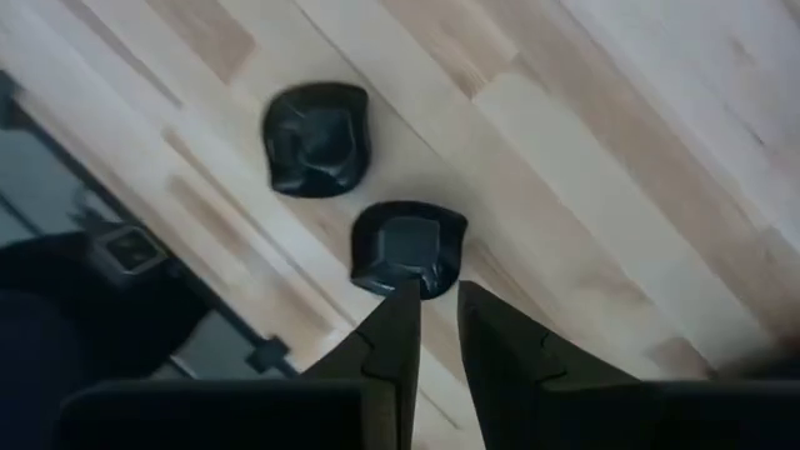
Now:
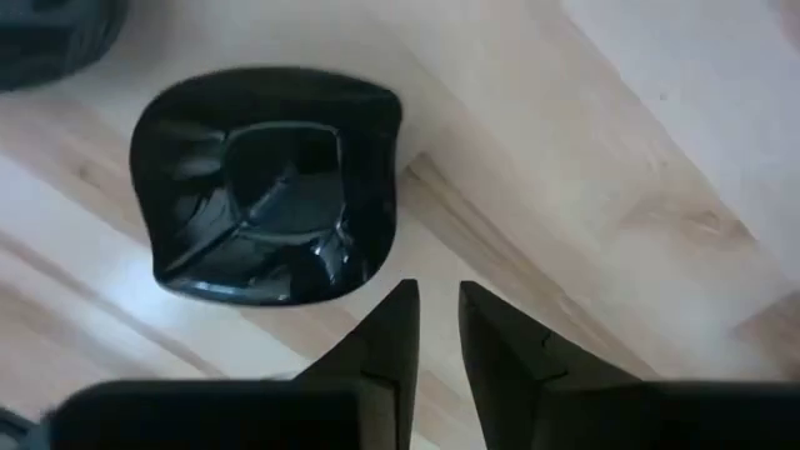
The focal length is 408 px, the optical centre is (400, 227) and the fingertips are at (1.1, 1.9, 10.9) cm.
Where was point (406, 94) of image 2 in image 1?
[471, 216]
